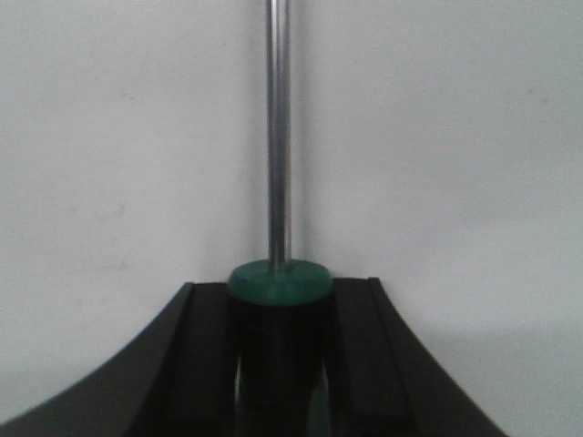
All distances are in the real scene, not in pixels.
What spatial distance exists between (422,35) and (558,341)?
88 mm

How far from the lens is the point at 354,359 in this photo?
3.06 inches

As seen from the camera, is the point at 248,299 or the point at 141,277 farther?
the point at 141,277

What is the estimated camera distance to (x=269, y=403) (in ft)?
0.33

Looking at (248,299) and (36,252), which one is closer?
(248,299)

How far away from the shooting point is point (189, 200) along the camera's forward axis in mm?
115

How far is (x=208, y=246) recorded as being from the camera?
0.383 ft

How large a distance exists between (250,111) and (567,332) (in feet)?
0.33

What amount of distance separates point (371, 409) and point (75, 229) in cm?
8.7

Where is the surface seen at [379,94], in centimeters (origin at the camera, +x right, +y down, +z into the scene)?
(2.4, -2.6, 11.0)

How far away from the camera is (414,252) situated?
0.381 ft

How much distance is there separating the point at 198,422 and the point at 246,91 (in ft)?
0.24

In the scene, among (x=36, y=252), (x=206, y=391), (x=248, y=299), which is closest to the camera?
(x=206, y=391)

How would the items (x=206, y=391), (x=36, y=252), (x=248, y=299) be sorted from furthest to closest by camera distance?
(x=36, y=252)
(x=248, y=299)
(x=206, y=391)

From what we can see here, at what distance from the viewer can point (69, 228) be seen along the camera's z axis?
0.384 ft

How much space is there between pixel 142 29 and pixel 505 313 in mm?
116

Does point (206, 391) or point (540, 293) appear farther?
point (540, 293)

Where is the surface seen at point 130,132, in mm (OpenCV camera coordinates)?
(-38, -17, 113)

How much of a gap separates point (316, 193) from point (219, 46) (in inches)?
1.69

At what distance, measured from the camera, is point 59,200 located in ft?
0.38

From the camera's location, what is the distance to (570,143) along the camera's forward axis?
11.1cm

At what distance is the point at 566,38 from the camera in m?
0.11

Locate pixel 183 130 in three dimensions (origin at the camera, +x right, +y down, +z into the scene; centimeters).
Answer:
(-2.5, -1.7, 11.3)
